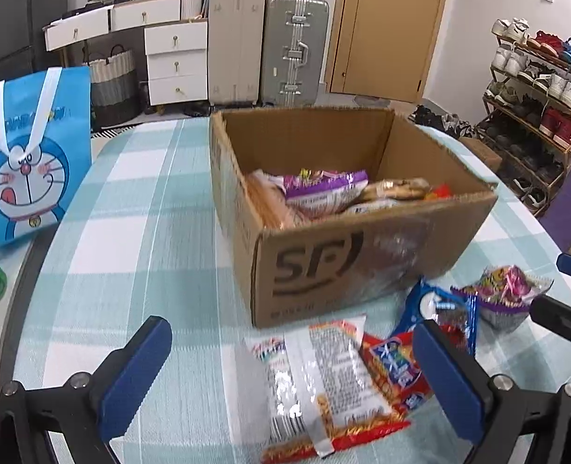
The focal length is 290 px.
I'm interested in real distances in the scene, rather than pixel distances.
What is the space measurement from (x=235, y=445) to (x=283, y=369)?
0.280 ft

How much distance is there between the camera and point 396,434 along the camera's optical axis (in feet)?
0.632

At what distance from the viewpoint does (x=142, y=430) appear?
0.180 meters

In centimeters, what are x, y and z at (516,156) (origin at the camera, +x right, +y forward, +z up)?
(167.3, 154.9, 56.3)

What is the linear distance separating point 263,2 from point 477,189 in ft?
6.451

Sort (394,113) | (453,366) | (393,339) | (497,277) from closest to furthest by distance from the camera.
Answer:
(453,366)
(393,339)
(497,277)
(394,113)

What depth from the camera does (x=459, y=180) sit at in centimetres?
28.5

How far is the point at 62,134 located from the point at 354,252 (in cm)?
57.0

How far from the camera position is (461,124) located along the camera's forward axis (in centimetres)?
209.1

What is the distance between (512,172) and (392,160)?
2022 millimetres

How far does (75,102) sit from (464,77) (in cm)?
302.8

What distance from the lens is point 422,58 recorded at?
7.950ft

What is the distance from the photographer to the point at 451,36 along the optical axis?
6.963ft

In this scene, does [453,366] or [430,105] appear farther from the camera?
[430,105]

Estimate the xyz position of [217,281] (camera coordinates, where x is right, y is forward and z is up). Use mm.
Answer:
(-74, 304, -53)

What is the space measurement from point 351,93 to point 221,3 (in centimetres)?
164.0

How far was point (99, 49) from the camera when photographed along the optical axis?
1610mm

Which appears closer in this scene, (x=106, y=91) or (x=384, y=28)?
(x=106, y=91)

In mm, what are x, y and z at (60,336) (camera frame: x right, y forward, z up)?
(-242, 224, -110)

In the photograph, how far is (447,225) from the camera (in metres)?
0.236

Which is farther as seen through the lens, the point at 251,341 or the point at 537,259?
the point at 537,259

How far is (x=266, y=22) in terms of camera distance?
1601 millimetres

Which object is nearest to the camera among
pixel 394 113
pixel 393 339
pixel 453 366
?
pixel 453 366
